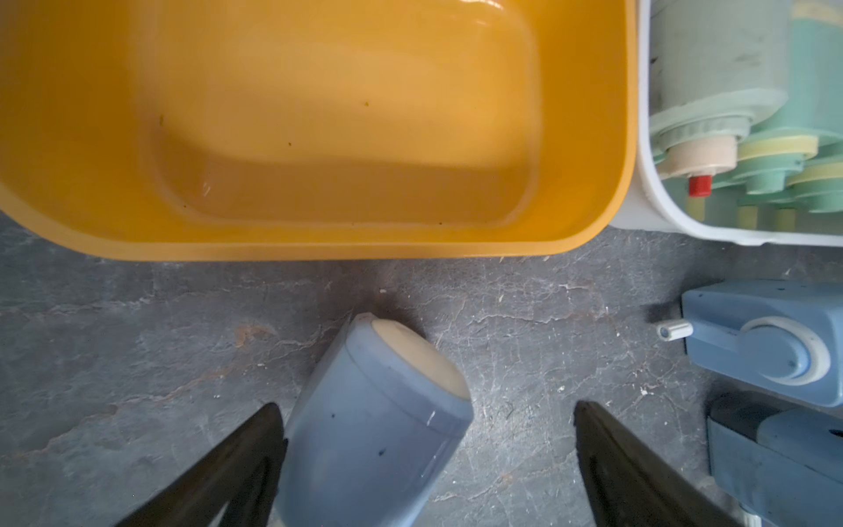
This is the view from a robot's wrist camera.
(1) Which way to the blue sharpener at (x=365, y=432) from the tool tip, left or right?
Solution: left
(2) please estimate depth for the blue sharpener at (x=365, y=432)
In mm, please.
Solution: 88
